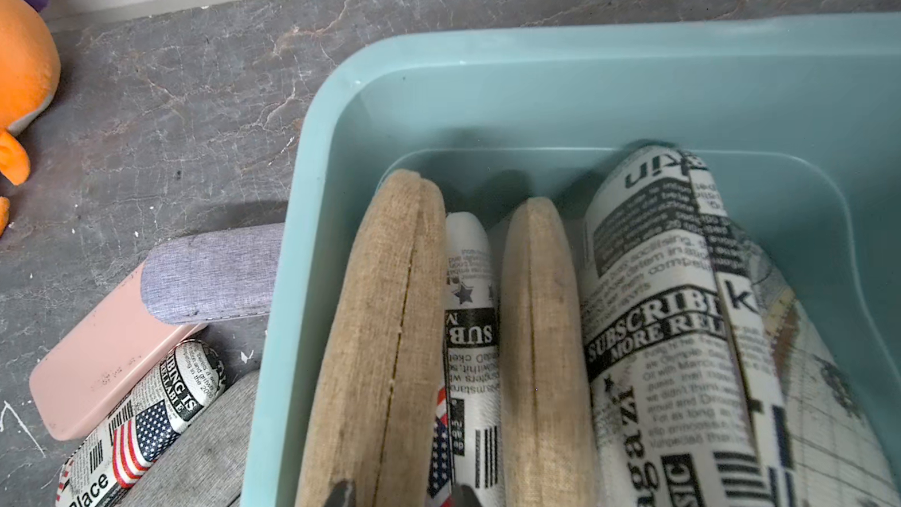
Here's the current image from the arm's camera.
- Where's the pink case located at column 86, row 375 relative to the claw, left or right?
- Left.
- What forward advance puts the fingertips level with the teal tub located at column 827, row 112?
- 8.5 cm.
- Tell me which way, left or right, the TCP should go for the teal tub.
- Right.
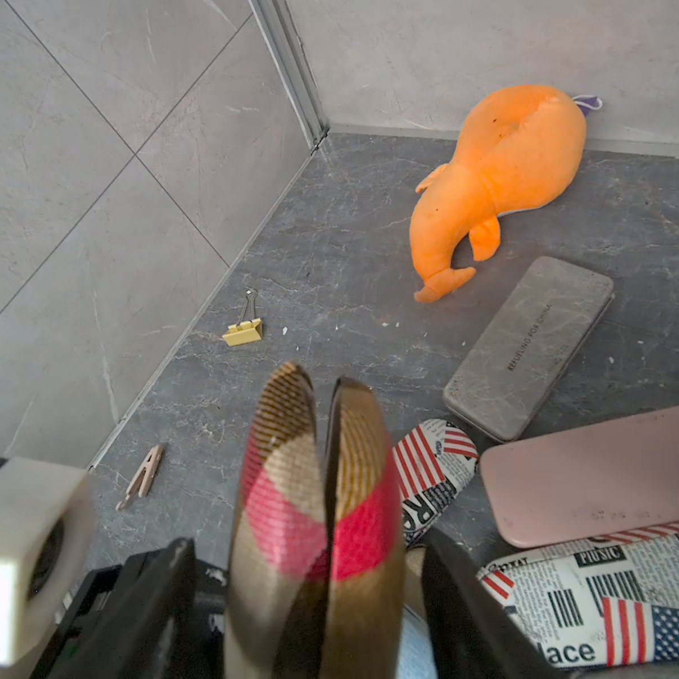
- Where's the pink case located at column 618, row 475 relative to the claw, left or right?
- Right.
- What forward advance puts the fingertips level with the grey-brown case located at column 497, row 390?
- 21.0 cm.
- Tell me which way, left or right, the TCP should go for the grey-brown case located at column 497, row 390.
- Right.
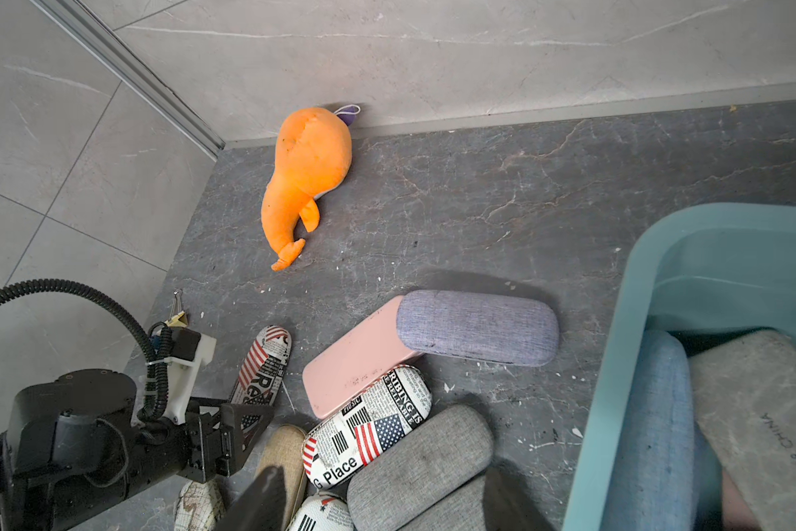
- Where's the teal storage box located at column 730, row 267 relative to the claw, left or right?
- Right.
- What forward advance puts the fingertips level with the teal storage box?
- 11.2 cm.
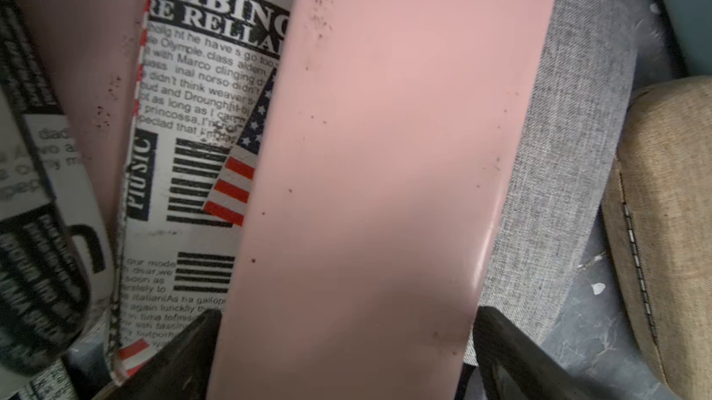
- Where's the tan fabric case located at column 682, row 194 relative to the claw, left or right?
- Right.
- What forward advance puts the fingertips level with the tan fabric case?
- 3.9 cm.
